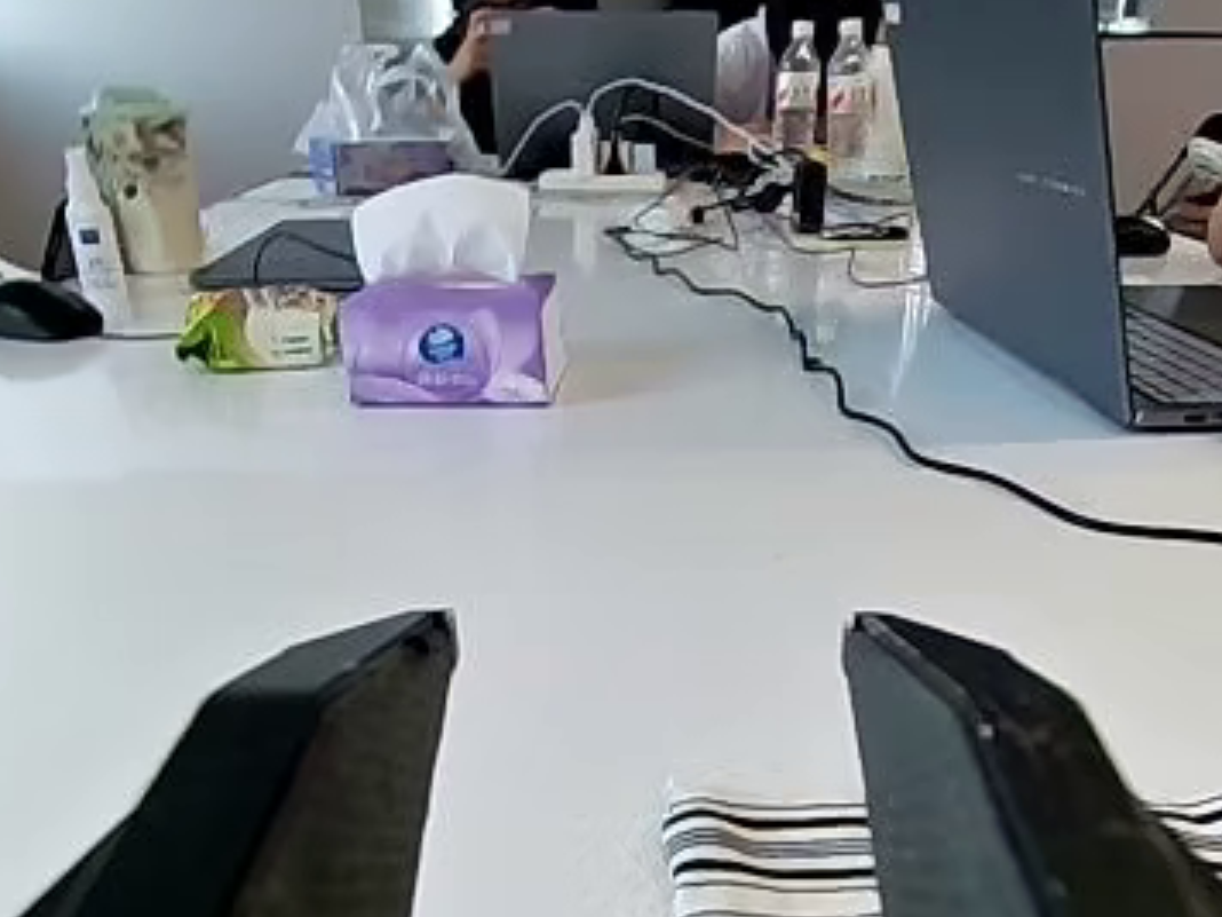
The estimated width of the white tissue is 2.2 inches.
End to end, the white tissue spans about 4.0 inches.
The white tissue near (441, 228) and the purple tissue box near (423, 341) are 2.8 inches apart.
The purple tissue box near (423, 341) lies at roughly 23.2 inches from the camera.
